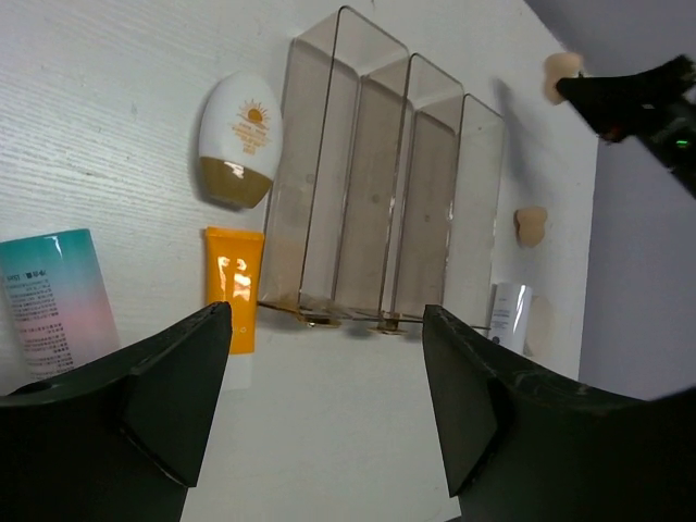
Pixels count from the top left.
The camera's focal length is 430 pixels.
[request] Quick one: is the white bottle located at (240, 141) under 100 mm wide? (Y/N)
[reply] Y
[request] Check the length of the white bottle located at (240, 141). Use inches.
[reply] At full length, the white bottle located at (240, 141) measures close to 3.8 in.
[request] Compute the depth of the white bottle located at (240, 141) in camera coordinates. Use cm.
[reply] The z-distance from the camera to the white bottle located at (240, 141) is 29.4 cm.
